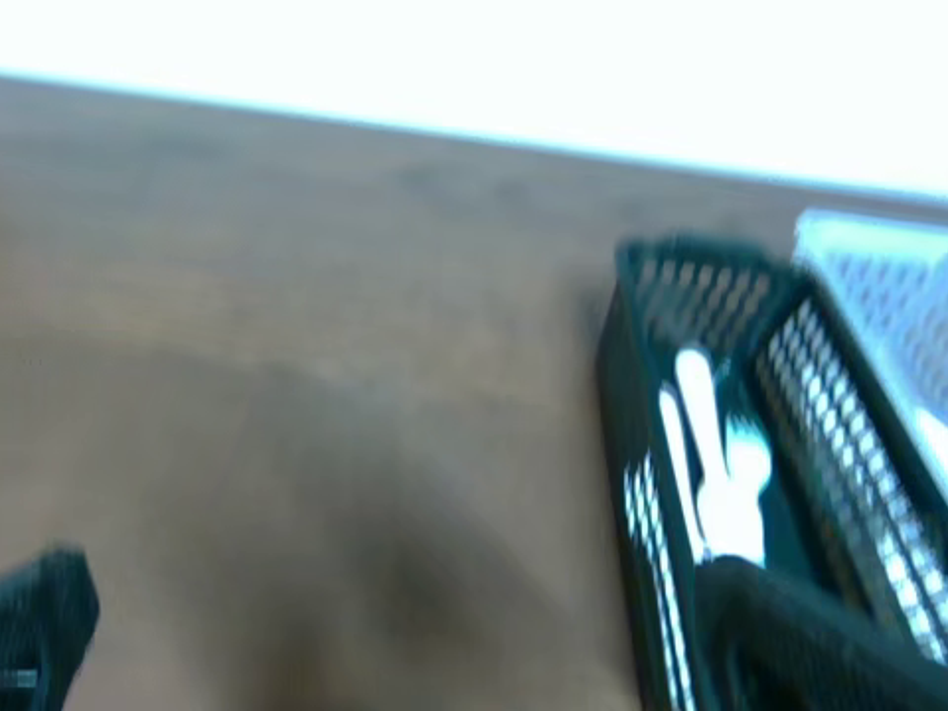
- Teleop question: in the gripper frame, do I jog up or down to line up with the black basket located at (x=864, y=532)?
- down
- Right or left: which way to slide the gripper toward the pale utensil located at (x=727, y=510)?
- right
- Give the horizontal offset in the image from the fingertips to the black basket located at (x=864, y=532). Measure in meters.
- right: 0.238 m
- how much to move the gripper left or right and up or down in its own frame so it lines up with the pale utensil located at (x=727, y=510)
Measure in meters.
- right: 0.192 m and down: 0.162 m
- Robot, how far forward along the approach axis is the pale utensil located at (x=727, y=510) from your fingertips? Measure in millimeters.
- 212 mm
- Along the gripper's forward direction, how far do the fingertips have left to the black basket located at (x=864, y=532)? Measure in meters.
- 0.175 m
